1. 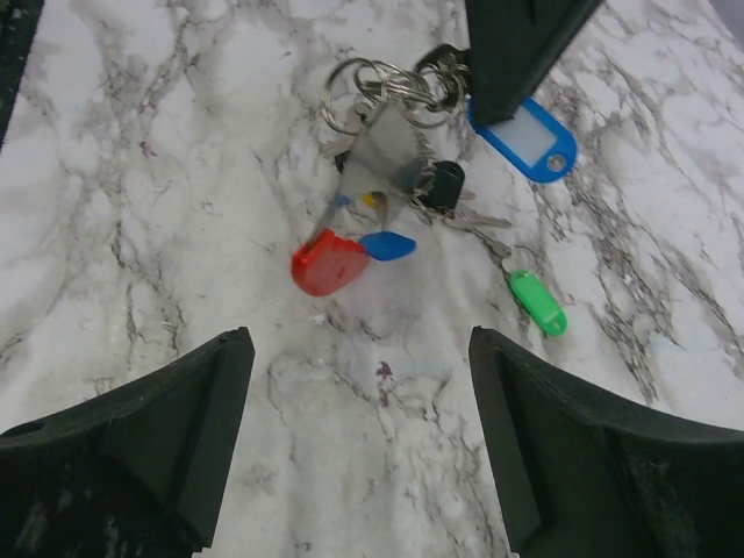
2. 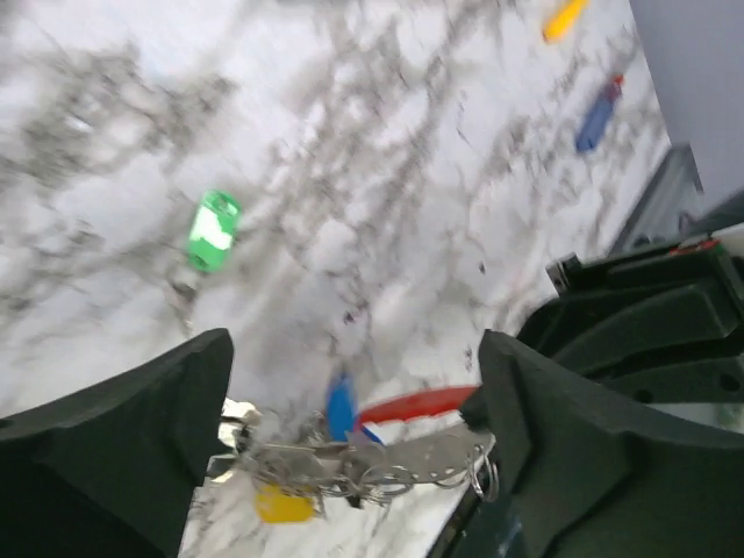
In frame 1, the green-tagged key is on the right.
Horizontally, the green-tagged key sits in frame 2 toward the left.
